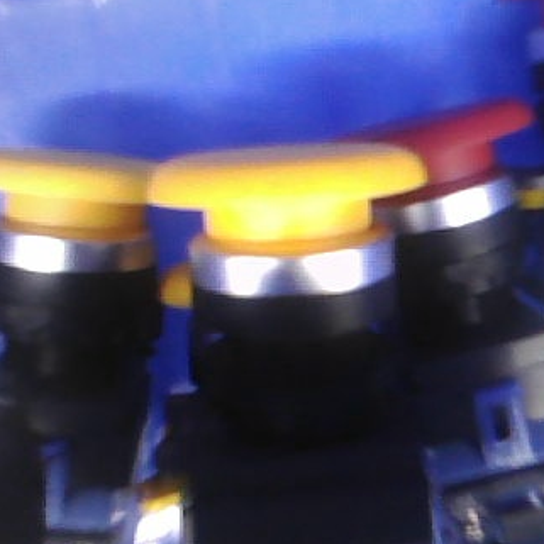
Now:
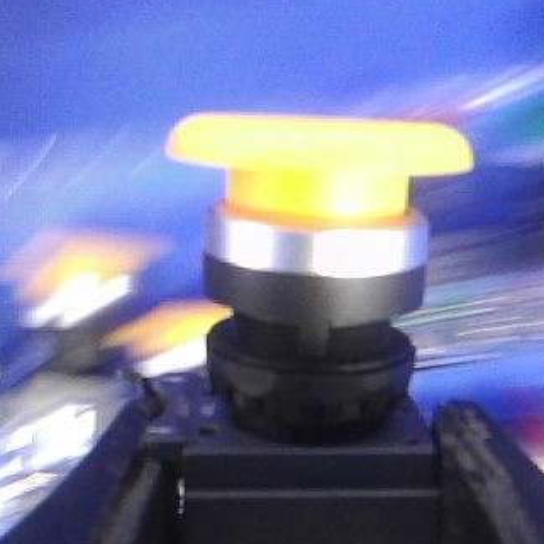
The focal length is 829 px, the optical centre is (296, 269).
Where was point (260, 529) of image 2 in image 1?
moved
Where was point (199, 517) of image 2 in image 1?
moved
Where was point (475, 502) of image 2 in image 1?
on the gripper
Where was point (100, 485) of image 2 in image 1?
on the gripper
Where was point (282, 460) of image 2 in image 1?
moved
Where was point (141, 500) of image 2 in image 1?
on the gripper
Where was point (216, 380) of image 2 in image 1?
on the gripper
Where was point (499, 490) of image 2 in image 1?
on the gripper
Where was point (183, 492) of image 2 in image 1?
on the gripper
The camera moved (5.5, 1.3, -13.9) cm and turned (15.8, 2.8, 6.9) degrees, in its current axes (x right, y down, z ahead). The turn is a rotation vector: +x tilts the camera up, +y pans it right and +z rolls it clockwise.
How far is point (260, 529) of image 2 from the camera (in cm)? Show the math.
Same point in image 1: it moved, so can't triangulate
Estimated depth ≈ 10.3 cm
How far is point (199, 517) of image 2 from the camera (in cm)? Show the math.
Same point in image 1: it moved, so can't triangulate
Estimated depth ≈ 10.3 cm
